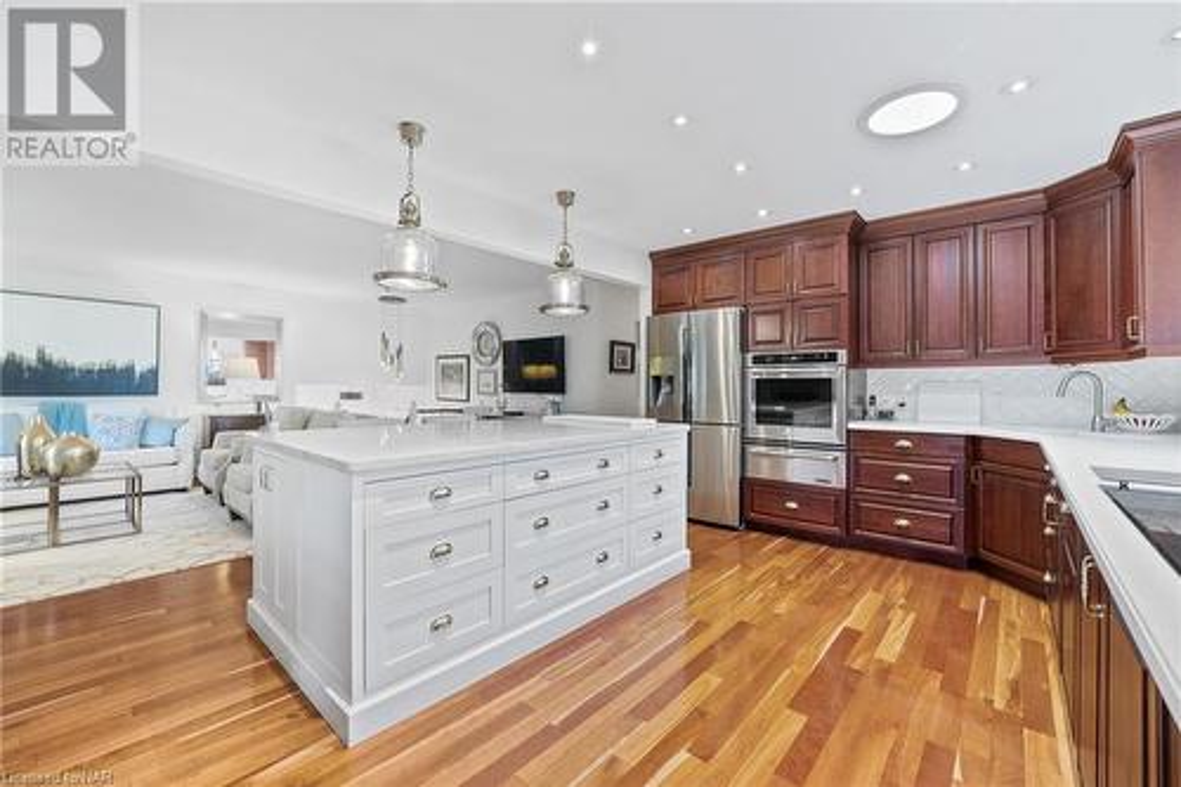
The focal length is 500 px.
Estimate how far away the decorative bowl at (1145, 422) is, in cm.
279.1
